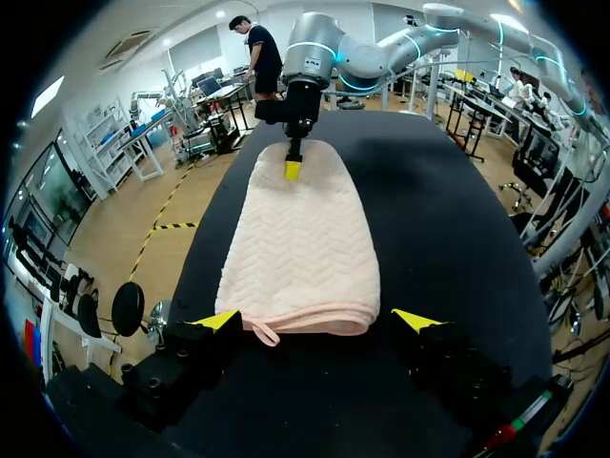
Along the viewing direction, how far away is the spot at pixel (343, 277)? roughly 23.6 cm
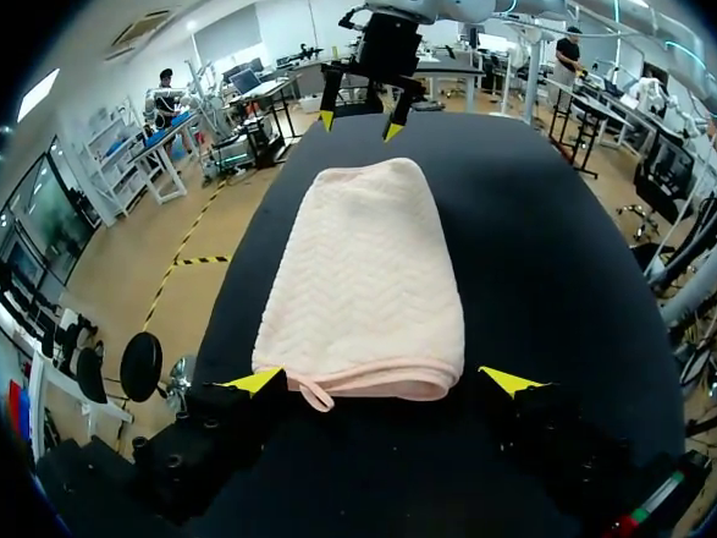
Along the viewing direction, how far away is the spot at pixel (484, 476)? roughly 15.5 cm
